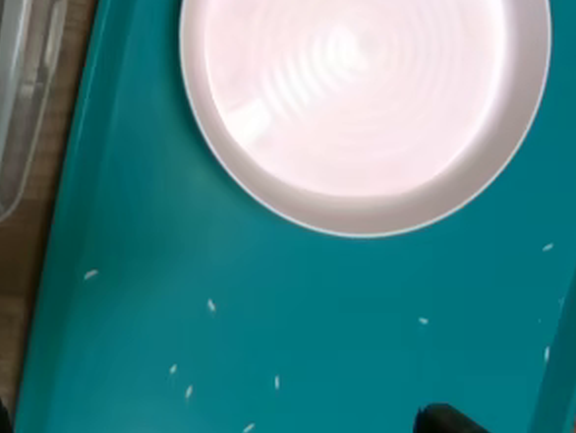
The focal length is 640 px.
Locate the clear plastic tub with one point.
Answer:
(6,142)

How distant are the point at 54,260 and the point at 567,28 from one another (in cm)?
29.5

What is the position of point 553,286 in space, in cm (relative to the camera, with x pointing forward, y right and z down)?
(38.1, 14.9, 3.9)

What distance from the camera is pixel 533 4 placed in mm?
334

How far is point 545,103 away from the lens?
0.362 m

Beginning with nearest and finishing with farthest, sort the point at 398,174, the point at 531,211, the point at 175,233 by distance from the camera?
the point at 175,233 < the point at 398,174 < the point at 531,211

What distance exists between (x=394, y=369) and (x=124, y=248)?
0.530 feet

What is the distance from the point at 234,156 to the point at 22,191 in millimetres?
103

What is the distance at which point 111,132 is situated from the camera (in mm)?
298

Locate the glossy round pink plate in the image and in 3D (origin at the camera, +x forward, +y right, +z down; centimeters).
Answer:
[364,34], at (32.4, 3.7, -9.1)

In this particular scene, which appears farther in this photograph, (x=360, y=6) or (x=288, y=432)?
(x=288, y=432)

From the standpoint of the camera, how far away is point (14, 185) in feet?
0.943

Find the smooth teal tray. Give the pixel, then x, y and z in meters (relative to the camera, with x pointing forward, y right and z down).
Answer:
(370, 361), at (0.355, 0.043, 0.078)

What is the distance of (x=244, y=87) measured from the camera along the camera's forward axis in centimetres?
30.9

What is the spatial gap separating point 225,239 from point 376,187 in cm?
8.3

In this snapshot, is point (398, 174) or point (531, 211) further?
point (531, 211)

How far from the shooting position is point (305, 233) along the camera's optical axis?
0.334 metres

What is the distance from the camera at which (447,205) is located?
337 millimetres

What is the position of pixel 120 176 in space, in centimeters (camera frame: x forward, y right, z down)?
(30.3, -8.1, -2.0)

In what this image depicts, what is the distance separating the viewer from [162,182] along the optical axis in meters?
0.309
